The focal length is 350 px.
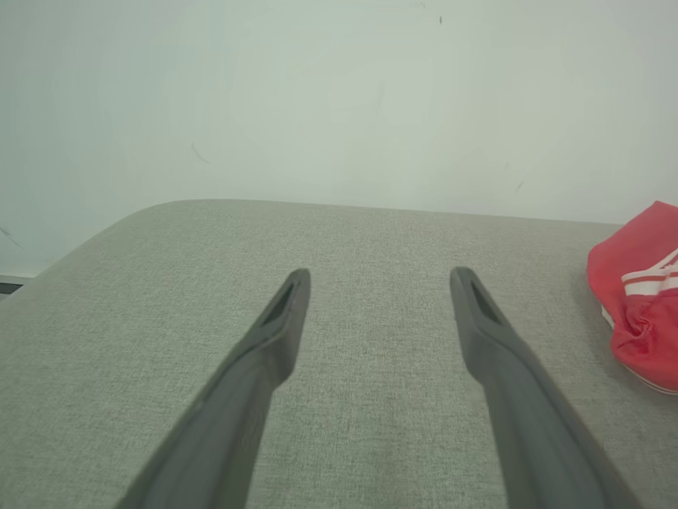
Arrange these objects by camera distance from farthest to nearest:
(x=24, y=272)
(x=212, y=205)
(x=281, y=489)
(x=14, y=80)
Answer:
(x=24, y=272) > (x=14, y=80) > (x=212, y=205) > (x=281, y=489)

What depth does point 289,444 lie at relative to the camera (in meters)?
0.19

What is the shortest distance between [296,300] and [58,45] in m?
0.73

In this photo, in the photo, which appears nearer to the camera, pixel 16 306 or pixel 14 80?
pixel 16 306

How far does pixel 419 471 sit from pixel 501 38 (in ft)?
1.98

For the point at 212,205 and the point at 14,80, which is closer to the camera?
the point at 212,205

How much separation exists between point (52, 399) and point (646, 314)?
15.05 inches

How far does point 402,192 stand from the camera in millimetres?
640

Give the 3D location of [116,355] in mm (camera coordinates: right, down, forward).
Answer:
(-153, 70, 245)

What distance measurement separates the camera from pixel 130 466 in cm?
18.2

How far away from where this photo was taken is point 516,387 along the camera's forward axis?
0.07 m

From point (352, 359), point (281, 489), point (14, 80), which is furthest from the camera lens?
point (14, 80)

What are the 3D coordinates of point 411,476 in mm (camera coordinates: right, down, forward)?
(37, 116, 169)

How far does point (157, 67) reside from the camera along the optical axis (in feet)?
1.90

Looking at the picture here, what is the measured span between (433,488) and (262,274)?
0.714ft

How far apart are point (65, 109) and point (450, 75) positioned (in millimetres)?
653

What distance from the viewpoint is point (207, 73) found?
0.58 metres

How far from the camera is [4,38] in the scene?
577 mm

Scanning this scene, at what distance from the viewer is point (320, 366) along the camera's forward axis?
0.744 feet

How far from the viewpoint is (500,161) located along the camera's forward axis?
59.4 cm

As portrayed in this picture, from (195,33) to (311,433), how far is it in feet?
1.99

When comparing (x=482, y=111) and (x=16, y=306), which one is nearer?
(x=16, y=306)

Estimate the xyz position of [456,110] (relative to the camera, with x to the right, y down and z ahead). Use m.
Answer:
(0.198, -0.243, 0.566)
